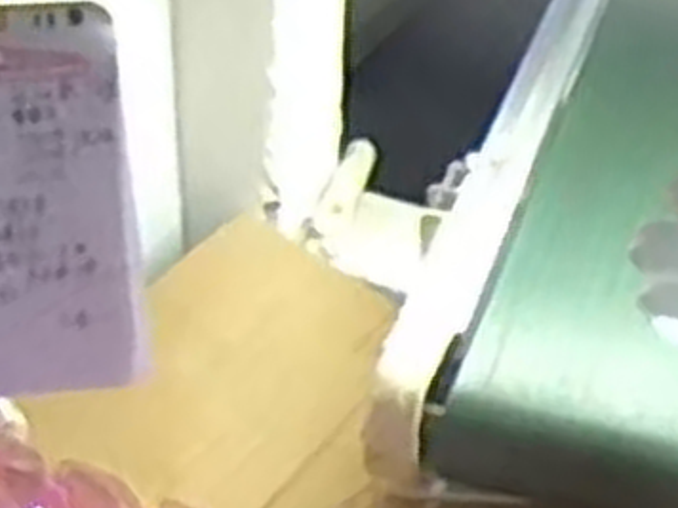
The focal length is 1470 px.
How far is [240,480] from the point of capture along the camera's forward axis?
999 millimetres

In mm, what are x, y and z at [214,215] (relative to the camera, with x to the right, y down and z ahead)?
(-100, -30, 1183)

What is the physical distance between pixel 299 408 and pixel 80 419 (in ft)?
0.641

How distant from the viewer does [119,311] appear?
739mm

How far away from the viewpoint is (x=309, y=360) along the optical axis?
43.54 inches

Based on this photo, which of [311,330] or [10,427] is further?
[311,330]

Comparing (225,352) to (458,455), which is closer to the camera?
(458,455)

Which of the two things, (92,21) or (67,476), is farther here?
(67,476)

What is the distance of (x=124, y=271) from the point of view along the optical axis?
2.376 feet

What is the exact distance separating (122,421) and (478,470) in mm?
234

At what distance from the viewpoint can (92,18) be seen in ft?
2.113

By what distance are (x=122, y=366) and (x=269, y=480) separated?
288 mm

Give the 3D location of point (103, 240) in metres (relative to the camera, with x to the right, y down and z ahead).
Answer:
(-0.113, -0.006, 0.707)

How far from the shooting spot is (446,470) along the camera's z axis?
941 millimetres

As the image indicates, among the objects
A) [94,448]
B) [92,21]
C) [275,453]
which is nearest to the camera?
[92,21]

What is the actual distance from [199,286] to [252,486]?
159mm

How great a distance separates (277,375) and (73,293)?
369 millimetres

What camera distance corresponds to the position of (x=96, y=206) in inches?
27.43

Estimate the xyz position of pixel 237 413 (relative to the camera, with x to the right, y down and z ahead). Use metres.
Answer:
(-0.072, 0.113, 1.032)

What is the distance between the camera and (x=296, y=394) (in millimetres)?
1081

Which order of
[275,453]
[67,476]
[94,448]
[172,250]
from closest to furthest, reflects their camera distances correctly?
[67,476]
[94,448]
[275,453]
[172,250]

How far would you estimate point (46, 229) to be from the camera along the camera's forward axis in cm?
70.2

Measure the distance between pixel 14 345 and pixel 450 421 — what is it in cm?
31.1
